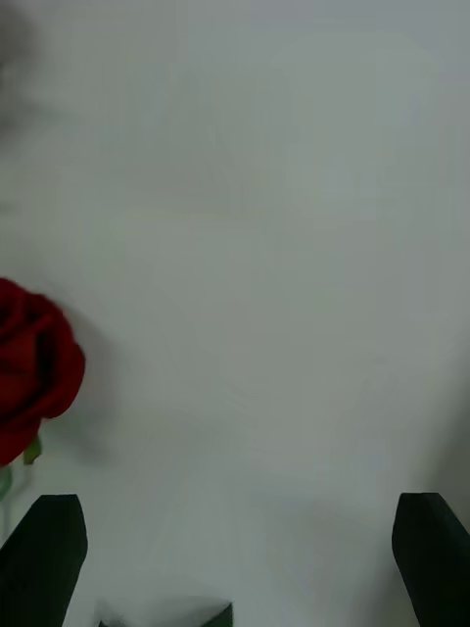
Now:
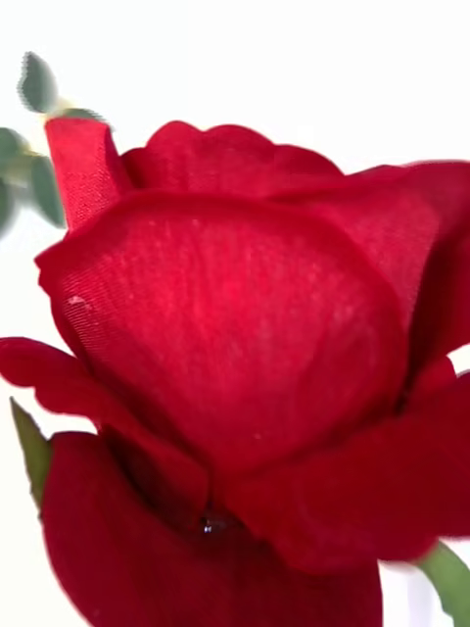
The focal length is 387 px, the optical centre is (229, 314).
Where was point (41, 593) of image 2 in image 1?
out of view
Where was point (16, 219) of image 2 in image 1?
out of view
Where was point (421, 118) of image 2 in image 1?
out of view
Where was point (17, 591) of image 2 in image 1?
out of view
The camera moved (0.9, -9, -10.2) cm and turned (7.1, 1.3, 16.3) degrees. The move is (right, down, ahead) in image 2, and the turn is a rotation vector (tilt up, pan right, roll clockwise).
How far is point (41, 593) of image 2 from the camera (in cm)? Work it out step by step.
Same point in image 1: out of view, so can't triangulate
Estimated depth ≈ 32.9 cm
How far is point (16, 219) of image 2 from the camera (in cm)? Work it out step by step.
Same point in image 1: out of view, so can't triangulate
Estimated depth ≈ 29.4 cm
